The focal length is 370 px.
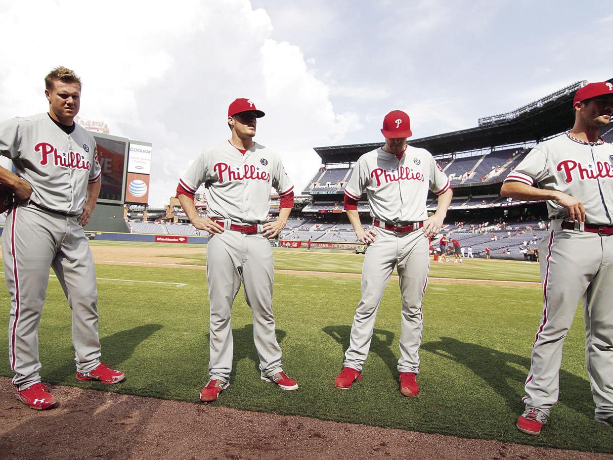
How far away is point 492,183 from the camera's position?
43828 mm

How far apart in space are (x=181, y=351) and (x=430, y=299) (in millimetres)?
5529

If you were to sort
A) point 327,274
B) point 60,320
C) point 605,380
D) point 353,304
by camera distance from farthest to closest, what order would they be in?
point 327,274, point 353,304, point 60,320, point 605,380

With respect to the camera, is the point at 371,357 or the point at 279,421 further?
the point at 371,357

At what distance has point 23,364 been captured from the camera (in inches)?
102

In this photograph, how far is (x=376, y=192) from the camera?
11.0 feet

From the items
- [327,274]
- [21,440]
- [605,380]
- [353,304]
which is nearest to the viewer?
[21,440]

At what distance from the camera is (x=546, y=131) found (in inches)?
1668

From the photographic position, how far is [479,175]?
46.9 m

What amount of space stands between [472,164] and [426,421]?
52929 millimetres

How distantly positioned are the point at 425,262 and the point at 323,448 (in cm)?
173

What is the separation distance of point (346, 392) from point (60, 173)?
8.96ft

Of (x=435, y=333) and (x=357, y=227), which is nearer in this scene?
(x=357, y=227)

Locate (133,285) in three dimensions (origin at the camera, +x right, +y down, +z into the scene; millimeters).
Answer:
(-3652, 1177, 7888)

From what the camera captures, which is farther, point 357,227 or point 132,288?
point 132,288

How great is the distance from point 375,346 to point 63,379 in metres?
2.96

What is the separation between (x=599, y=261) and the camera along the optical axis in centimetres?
247

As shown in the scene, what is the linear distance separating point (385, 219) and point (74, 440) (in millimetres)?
2625

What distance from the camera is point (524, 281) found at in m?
12.4

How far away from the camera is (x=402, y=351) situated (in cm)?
312

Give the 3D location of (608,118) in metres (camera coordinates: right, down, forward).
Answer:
(2.08, -0.77, 2.61)

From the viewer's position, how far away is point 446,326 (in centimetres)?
523

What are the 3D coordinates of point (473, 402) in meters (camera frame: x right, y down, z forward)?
(1.22, 1.26, 2.73)
